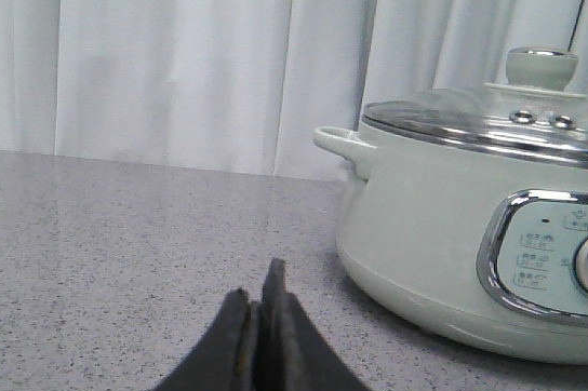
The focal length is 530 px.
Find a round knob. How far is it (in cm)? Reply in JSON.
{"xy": [542, 67], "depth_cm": 36.8}
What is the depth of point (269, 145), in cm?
77.6
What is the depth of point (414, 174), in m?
0.330
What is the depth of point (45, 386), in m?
0.270
